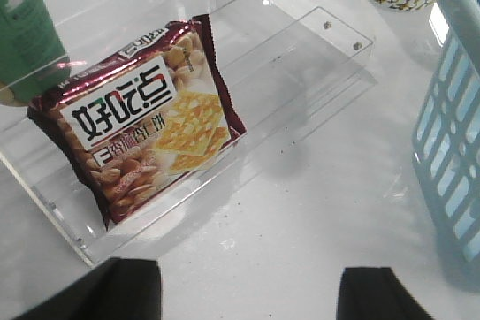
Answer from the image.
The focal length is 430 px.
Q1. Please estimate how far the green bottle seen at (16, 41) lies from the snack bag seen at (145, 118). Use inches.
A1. Around 3.6 inches.

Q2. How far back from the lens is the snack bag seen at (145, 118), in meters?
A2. It's about 0.321 meters away.

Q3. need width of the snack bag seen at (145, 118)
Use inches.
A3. Looks like 5.3 inches.

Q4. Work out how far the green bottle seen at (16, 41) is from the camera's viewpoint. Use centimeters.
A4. Approximately 27.3 centimeters.

